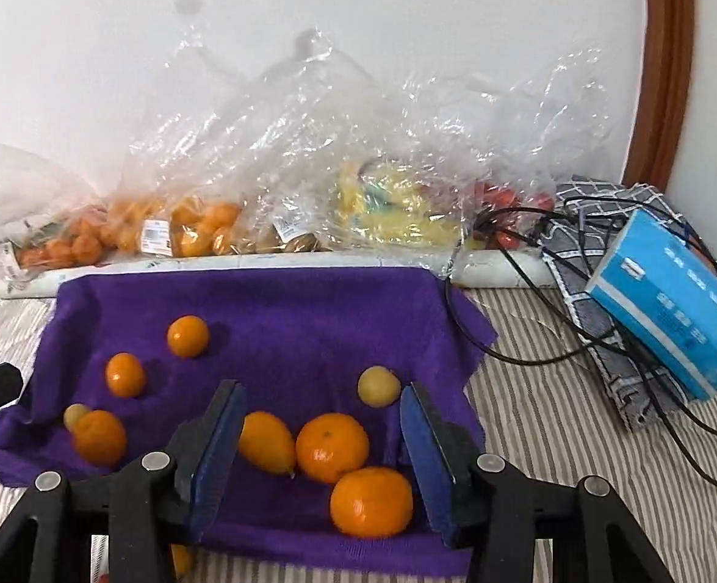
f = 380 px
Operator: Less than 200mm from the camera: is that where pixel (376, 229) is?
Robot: no
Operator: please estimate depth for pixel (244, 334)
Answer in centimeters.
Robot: 29.4cm
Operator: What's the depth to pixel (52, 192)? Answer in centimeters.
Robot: 33.2cm
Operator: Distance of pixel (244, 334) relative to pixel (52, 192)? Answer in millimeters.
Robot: 319mm
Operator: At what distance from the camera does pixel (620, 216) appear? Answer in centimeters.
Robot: 33.5cm
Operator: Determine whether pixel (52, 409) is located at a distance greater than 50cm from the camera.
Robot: no
